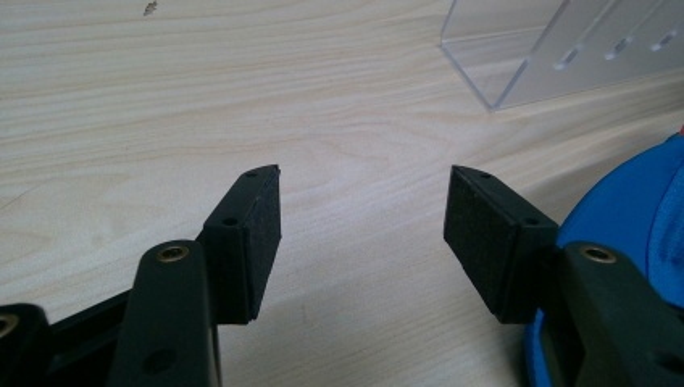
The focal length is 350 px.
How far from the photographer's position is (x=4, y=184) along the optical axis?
0.467 ft

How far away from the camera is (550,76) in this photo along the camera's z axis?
0.633ft

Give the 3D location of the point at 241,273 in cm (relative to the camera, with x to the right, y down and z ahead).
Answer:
(-2.2, 1.7, 7.6)

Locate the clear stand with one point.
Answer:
[557, 49]

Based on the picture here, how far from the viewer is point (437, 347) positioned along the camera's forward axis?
0.13 m

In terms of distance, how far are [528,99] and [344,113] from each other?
0.11 m

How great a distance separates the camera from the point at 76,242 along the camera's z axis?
0.13m

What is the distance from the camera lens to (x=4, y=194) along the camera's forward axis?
0.460ft

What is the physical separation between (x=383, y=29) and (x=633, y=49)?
145mm

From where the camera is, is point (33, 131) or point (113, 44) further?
point (113, 44)

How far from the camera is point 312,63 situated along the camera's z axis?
0.20 m

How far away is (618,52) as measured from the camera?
0.642 feet

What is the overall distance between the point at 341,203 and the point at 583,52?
152mm

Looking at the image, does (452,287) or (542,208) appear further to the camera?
(542,208)

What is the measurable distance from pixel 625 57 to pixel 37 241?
12.08 inches

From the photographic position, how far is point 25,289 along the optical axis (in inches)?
4.86

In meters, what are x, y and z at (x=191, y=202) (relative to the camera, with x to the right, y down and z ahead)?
(-0.065, 0.004, 0.149)

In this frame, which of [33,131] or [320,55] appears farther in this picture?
[320,55]
